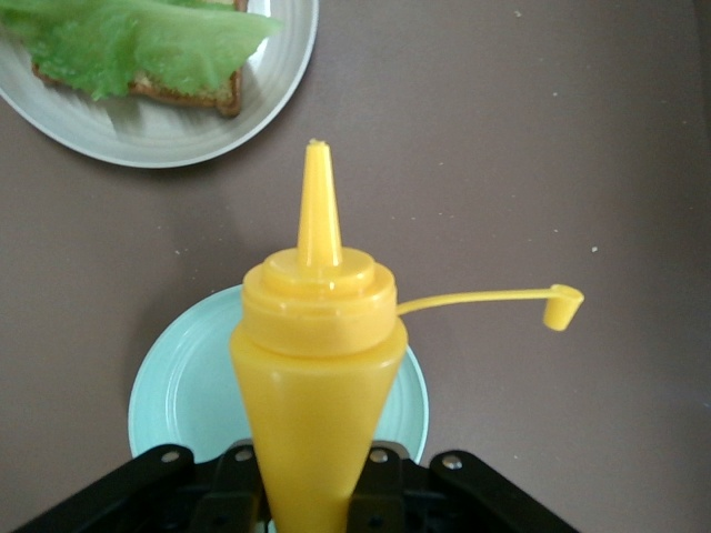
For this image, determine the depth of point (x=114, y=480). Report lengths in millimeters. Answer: The camera is 91 mm from point (x=114, y=480).
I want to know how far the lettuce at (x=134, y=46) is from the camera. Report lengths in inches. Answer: Roughly 8.9 in from the viewpoint.
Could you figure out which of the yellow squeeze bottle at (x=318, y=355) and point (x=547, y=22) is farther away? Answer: My answer is point (x=547, y=22).
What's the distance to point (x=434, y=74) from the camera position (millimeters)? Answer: About 294 mm from the camera.
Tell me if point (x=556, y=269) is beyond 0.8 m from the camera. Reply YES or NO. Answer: NO.
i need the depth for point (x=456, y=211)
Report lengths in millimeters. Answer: It's about 310 mm away.
